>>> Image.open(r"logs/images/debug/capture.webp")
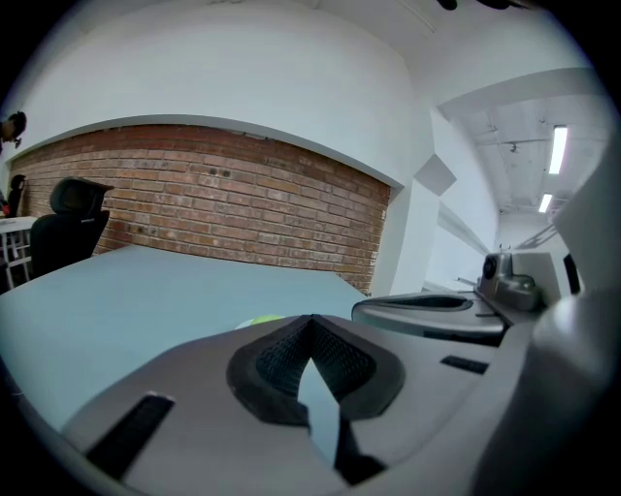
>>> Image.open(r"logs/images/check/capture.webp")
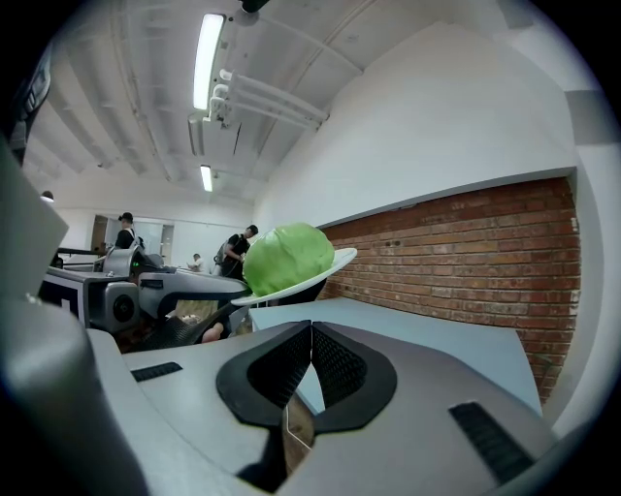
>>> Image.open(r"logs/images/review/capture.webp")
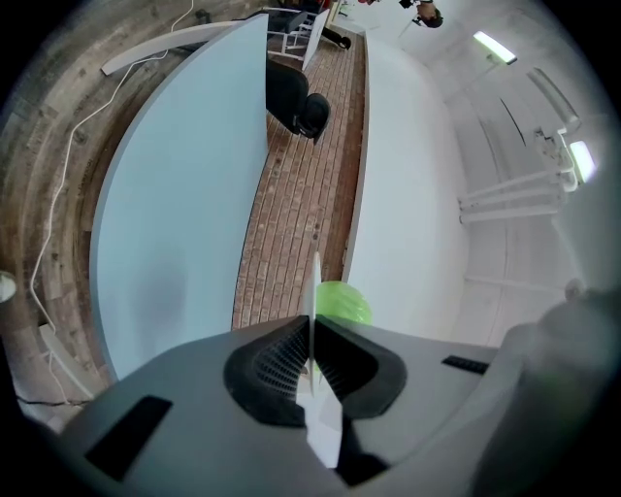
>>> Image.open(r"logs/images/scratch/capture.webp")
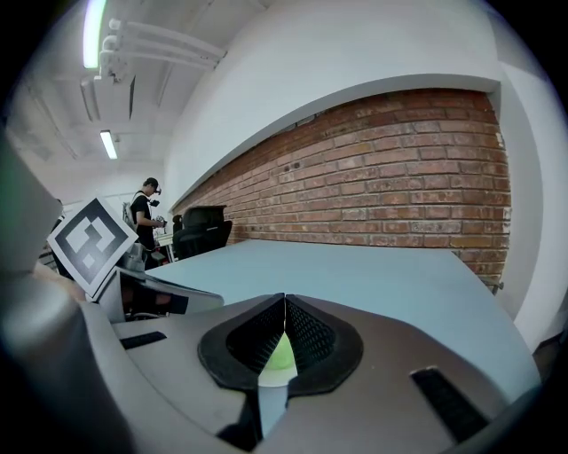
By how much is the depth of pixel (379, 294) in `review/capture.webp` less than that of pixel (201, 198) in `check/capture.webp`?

275.6 centimeters.

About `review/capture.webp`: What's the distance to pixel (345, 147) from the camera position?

100.4 centimeters.

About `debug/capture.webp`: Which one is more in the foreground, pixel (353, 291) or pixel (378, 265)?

Pixel (353, 291).

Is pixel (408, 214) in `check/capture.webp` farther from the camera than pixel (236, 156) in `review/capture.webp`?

Yep.

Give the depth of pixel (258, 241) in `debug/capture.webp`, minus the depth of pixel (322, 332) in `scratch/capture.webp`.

66.3 centimeters.

